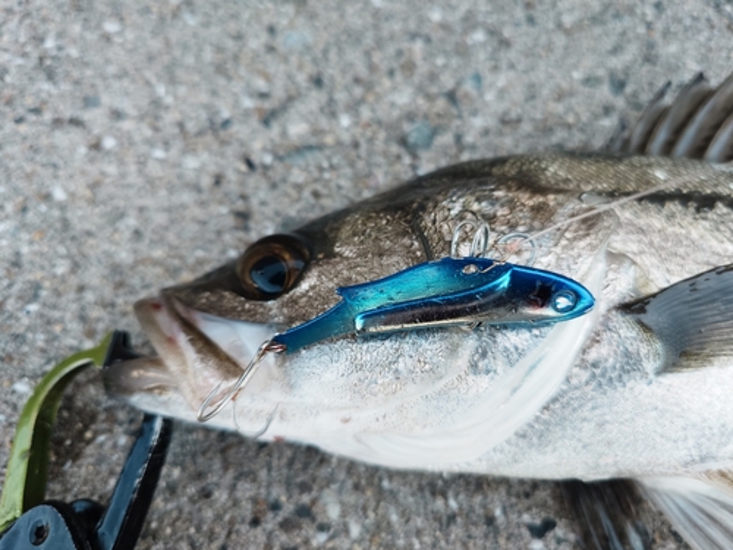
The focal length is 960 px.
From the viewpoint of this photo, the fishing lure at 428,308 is 22 cm away.
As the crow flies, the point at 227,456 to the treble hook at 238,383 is 7 cm.
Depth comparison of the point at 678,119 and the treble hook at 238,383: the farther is the point at 678,119.
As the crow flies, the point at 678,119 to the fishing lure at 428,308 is 12 cm.
